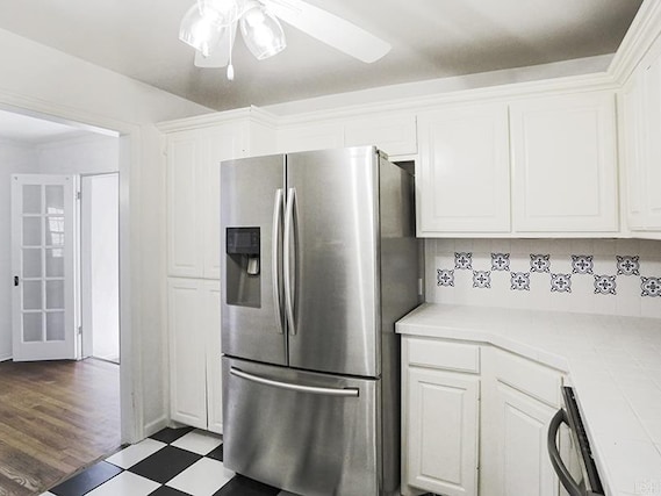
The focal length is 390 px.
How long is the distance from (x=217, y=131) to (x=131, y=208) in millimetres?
735

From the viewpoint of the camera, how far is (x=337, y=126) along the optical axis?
2367mm

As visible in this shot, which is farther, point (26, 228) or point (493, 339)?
point (26, 228)

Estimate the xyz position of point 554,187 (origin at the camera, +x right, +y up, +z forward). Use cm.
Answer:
(109, 29, 187)

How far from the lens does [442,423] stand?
179 cm

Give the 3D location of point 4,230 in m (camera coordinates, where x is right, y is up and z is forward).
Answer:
(-3.48, 0.19, 4.32)

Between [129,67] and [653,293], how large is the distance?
3167mm

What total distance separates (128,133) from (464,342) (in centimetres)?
232

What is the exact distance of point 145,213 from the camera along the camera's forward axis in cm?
260

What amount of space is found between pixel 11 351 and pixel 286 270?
13.8 ft

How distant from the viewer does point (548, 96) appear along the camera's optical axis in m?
1.87

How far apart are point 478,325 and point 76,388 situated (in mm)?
3403

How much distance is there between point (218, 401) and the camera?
2.42 meters

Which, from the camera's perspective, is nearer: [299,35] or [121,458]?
[299,35]

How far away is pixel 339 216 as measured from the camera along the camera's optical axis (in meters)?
1.76

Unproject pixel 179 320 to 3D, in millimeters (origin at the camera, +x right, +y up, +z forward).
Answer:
(-978, -468, 2588)

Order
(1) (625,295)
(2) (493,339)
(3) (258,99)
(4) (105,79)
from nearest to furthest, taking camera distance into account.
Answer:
(2) (493,339) < (1) (625,295) < (4) (105,79) < (3) (258,99)

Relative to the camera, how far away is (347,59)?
2.24 meters

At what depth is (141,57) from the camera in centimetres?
225

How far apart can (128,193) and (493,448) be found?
97.3 inches

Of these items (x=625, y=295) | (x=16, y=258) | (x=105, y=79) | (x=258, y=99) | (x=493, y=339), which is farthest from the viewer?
(x=16, y=258)

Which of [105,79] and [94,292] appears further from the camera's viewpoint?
[94,292]

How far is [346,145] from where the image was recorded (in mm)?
2330
